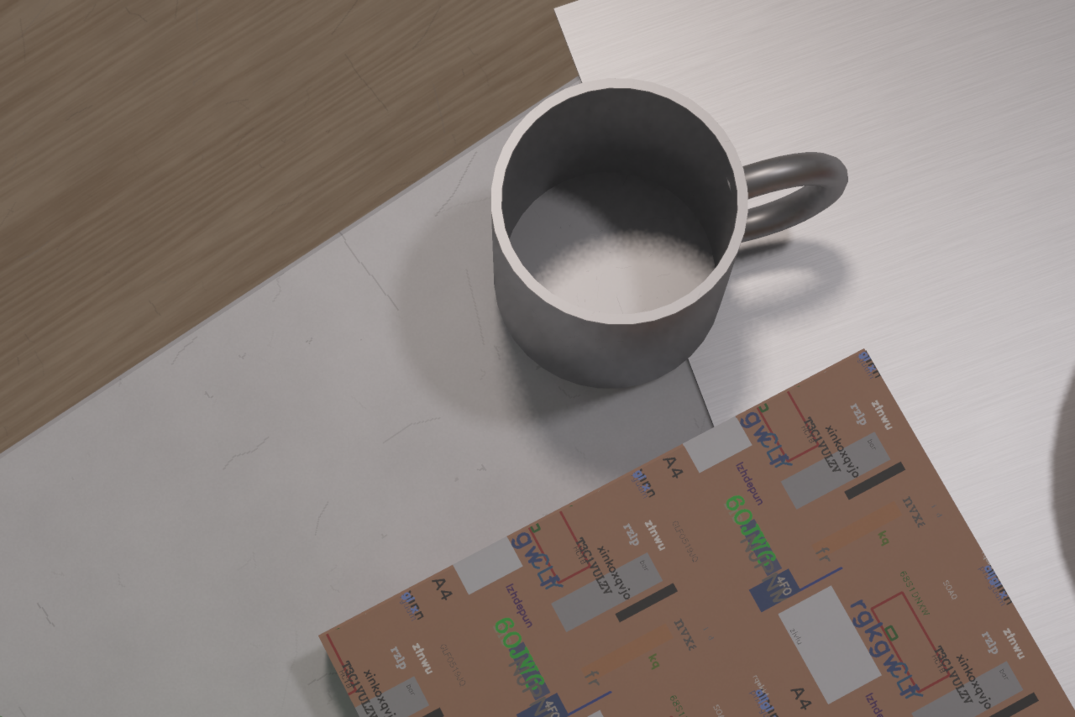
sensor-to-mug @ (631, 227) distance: 30.3 inches
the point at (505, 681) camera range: 28.0 inches
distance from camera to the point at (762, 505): 28.5 inches
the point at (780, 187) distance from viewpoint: 27.6 inches
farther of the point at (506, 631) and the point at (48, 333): The point at (48, 333)
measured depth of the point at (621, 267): 30.2 inches
